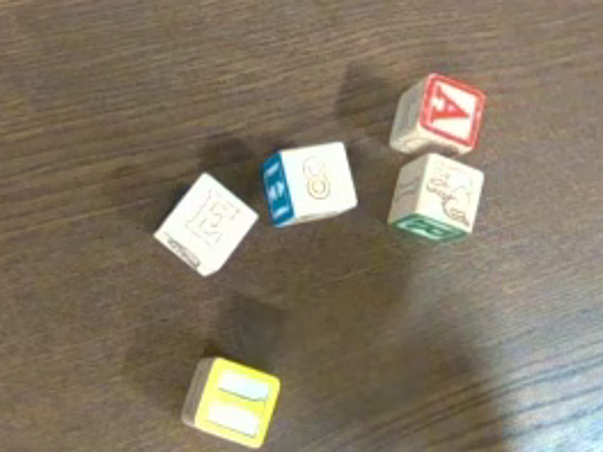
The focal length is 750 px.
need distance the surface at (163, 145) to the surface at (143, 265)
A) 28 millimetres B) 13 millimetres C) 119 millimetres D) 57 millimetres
D)

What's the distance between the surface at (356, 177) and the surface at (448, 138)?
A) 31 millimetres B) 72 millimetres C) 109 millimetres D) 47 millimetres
D)

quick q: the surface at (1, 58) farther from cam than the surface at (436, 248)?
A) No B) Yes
A)

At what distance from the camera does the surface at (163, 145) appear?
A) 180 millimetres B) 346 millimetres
B)

